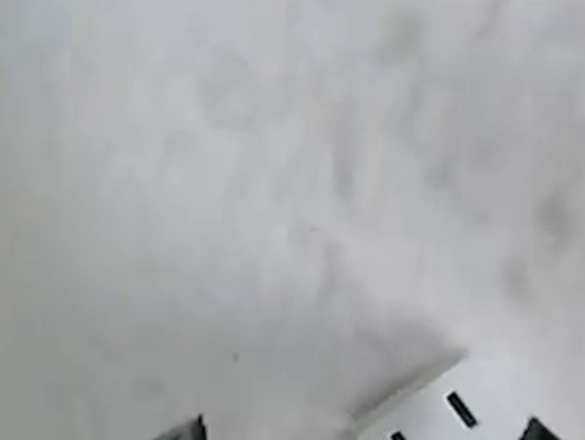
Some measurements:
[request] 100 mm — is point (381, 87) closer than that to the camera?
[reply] No
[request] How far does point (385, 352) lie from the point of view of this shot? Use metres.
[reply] 0.175 m or so.
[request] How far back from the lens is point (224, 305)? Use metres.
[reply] Its depth is about 0.183 m.
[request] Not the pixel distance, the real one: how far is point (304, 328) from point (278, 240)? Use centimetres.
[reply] About 2.0 cm.
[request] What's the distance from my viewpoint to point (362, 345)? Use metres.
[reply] It's about 0.176 m away.
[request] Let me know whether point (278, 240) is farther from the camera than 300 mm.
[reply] No
